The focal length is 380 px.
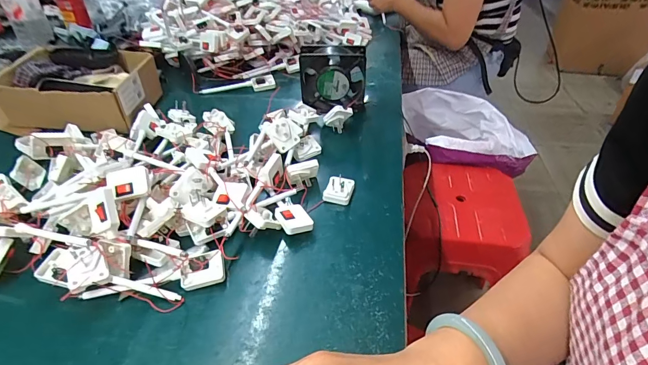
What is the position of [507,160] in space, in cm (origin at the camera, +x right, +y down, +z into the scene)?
(47.8, -5.6, 96.0)

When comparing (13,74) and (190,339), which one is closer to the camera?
(190,339)

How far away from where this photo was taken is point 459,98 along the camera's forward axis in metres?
1.154

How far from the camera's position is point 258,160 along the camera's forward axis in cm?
58.6

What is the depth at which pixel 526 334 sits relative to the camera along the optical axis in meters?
0.264

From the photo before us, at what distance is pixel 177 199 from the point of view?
1.624 ft

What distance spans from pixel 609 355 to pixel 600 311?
1.02 inches

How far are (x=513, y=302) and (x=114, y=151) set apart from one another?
525mm

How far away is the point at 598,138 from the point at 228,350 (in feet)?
7.143

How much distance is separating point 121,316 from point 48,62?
1.755 ft

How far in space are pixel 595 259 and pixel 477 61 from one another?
1022 millimetres

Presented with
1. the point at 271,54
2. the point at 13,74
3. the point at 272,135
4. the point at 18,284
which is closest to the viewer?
the point at 18,284

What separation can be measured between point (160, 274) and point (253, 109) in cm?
46.8

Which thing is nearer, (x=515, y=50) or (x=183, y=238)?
(x=183, y=238)

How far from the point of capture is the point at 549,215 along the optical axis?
5.383 ft

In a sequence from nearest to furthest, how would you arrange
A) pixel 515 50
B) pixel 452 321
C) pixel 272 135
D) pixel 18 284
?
pixel 452 321
pixel 18 284
pixel 272 135
pixel 515 50

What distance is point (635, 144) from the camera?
0.221m

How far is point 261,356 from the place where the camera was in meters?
0.367

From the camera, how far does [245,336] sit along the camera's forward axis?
15.10 inches

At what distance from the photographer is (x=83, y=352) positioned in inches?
14.88

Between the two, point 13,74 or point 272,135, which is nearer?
point 272,135

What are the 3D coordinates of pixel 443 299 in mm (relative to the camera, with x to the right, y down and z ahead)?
(384, 377, 1184)

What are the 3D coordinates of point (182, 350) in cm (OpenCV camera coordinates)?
(-13.9, 16.6, 37.5)
